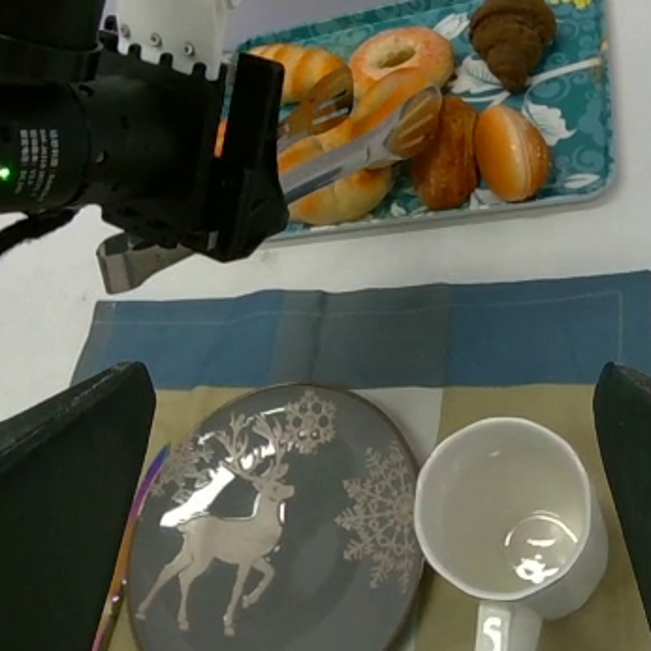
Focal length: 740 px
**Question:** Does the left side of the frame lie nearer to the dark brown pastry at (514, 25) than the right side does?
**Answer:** No

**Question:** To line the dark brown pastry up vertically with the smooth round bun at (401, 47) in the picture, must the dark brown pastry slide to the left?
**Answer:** Yes

